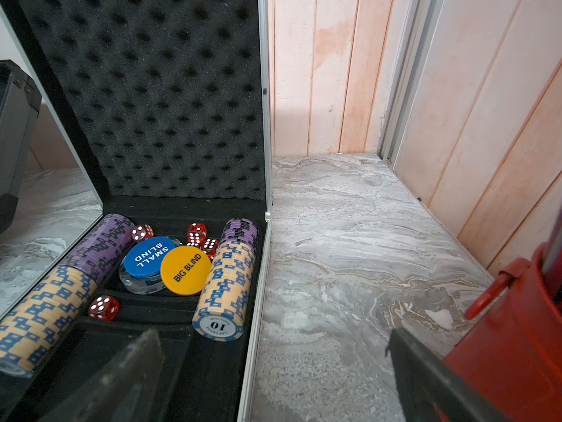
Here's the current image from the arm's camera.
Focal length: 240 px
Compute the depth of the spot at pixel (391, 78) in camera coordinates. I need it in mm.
432 mm
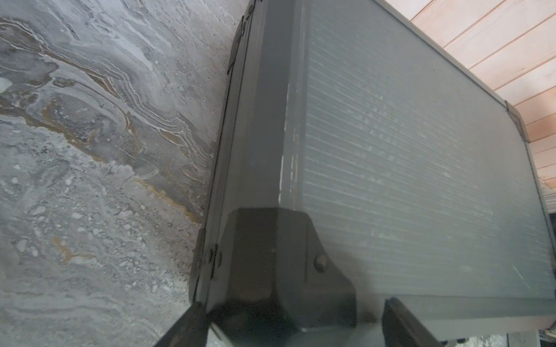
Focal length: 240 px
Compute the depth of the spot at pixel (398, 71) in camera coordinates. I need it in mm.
156 mm
